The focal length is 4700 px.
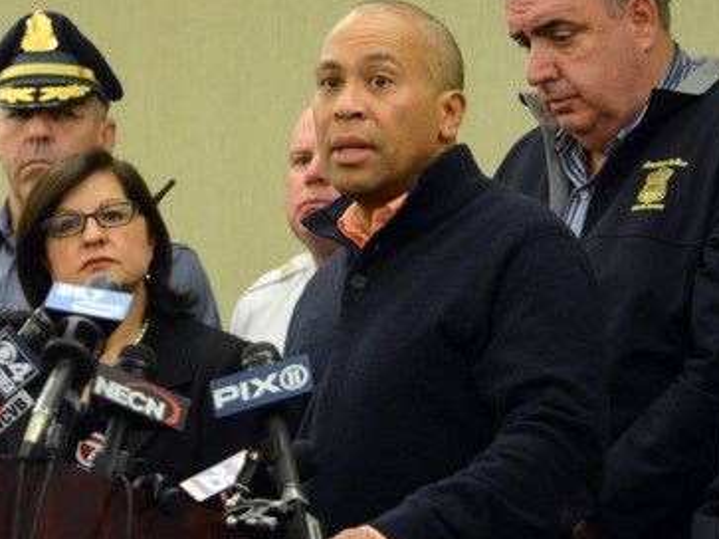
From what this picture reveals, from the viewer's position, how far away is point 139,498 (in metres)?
5.13

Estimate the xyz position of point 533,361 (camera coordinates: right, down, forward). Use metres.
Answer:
(0.22, 0.12, 6.04)

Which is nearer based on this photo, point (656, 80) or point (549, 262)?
point (549, 262)

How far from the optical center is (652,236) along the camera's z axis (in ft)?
23.6

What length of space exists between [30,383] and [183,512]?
23 cm

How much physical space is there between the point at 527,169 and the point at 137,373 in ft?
9.22

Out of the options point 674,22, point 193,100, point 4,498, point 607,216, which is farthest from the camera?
point 193,100

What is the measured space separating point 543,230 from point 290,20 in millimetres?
5349

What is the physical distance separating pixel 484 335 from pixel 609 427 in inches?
14.5

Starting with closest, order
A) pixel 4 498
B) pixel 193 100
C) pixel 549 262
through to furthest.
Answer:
pixel 4 498 → pixel 549 262 → pixel 193 100

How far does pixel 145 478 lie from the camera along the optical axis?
17.0 ft

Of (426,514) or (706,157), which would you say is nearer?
(426,514)

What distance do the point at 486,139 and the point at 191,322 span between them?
3.68 metres

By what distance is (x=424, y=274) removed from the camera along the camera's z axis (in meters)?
6.33

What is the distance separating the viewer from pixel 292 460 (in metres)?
5.34

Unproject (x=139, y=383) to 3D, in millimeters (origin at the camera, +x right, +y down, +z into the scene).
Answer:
(-236, 122, 5036)

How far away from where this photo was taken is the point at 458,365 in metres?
6.20

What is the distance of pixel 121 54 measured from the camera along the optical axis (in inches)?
475

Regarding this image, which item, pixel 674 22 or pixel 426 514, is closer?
pixel 426 514

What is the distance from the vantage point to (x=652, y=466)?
269 inches

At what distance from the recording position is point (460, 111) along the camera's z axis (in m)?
6.70

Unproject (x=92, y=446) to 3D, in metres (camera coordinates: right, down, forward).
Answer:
(-0.36, 0.24, 6.28)

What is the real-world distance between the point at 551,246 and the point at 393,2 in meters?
0.60
